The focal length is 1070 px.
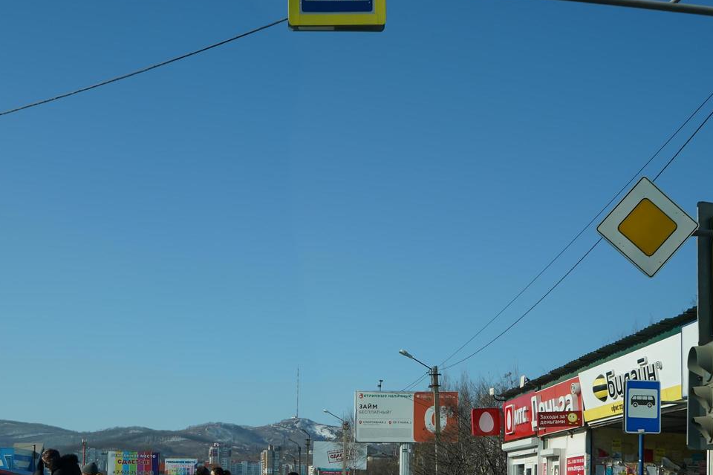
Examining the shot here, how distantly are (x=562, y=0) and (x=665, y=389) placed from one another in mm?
13838

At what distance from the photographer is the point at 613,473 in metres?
28.5

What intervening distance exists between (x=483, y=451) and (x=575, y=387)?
78.1ft

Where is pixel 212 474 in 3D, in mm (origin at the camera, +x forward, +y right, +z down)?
(16828, -2271, 3749)

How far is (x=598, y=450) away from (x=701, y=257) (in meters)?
20.5

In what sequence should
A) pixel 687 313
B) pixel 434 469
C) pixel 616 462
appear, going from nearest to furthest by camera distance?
pixel 687 313 → pixel 616 462 → pixel 434 469

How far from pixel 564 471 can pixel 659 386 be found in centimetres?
1260

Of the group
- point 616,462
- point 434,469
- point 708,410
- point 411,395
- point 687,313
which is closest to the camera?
point 708,410

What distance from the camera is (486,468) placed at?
2090 inches

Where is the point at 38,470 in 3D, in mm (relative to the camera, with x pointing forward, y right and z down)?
(13498, -4064, 2974)

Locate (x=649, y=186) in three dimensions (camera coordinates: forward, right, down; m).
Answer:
(10.02, 2.69, -0.47)

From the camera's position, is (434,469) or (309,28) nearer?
(309,28)

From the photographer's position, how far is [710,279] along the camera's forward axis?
29.8 feet

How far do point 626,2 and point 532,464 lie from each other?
1109 inches

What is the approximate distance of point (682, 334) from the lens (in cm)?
2028

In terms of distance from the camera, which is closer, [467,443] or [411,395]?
[467,443]

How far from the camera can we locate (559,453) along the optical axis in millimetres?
31561

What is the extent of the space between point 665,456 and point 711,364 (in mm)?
20845

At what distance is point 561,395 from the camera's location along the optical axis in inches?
1216

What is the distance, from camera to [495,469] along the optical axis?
4972 centimetres

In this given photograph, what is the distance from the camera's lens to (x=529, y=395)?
35753mm

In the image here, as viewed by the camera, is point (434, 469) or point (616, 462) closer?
point (616, 462)

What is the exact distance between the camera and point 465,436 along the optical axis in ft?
191
